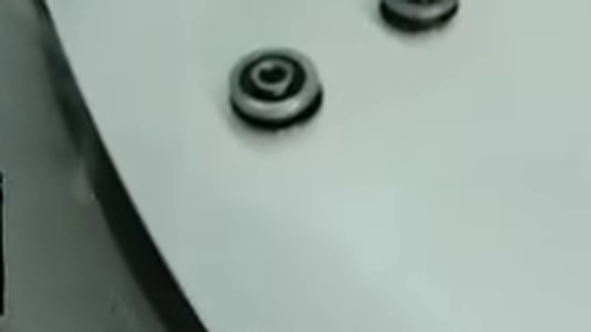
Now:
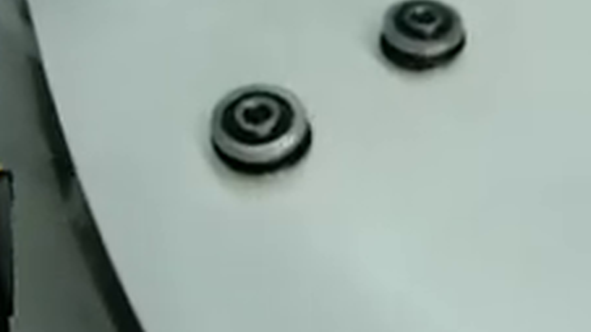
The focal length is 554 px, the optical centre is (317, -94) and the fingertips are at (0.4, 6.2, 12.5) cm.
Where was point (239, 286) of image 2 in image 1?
[262, 234]
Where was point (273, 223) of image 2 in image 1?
[288, 180]
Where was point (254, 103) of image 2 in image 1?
[270, 64]
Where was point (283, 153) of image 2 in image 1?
[297, 111]
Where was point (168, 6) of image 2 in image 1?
out of view
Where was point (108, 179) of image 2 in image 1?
[130, 140]
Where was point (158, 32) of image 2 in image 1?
[168, 5]
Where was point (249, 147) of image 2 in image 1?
[265, 105]
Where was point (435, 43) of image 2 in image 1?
[430, 7]
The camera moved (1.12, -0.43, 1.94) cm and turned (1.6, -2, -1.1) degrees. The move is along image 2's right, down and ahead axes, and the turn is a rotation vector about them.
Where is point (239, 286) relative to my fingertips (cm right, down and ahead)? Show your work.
Same point in image 1: (262, 234)
Lens distortion: too large to triangulate
Estimated depth ~ 16.9 cm
Right of the camera ~ -2.9 cm
Down from the camera ~ 14.1 cm
From the fingertips = (right, down, depth) - fingertips = (-2.9, 14.1, 16.9) - (0.4, 6.2, 12.5) = (-3.3, 7.9, 4.4) cm
Between the fingers? no
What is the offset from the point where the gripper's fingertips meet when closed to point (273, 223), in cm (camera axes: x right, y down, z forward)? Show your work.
Same point in image 1: (288, 180)
Lens distortion: too large to triangulate
Estimated depth ~ 19.4 cm
Right of the camera ~ -1.7 cm
Down from the camera ~ 12.6 cm
From the fingertips = (right, down, depth) - fingertips = (-1.7, 12.6, 19.4) - (0.4, 6.2, 12.5) = (-2.1, 6.4, 6.9) cm
Between the fingers? no
